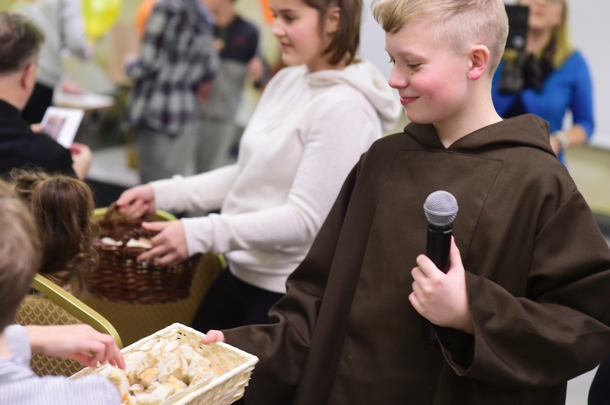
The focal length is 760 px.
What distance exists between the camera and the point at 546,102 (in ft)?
12.8

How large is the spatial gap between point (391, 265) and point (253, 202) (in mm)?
861

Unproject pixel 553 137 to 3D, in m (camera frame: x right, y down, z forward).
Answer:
(1.25, -0.33, 3.81)

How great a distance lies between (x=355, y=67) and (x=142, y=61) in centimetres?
282

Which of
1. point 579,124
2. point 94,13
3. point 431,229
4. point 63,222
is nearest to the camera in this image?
point 431,229

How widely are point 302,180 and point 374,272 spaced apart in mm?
624

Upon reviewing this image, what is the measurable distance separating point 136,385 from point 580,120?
9.99 ft

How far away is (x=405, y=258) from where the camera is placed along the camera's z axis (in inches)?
63.4

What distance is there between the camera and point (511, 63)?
3.95 meters

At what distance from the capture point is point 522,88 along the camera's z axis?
12.8 ft

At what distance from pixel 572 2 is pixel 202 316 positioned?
3569mm

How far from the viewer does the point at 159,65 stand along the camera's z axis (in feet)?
15.9

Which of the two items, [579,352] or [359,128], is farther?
[359,128]

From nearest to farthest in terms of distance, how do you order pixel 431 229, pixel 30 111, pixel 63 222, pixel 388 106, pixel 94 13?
pixel 431 229 → pixel 63 222 → pixel 388 106 → pixel 30 111 → pixel 94 13

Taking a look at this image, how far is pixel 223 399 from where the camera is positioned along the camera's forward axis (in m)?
1.50

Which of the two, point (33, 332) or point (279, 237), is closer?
point (33, 332)

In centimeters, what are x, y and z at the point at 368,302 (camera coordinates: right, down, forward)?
(14, 22, 166)

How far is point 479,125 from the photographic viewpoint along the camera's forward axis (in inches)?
62.7

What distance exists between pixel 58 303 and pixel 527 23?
9.72 feet

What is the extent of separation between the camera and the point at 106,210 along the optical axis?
8.47 feet

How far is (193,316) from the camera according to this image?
104 inches

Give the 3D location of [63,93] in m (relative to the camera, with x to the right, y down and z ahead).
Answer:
(-2.03, -0.91, 6.33)

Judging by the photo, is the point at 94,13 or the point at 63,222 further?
the point at 94,13
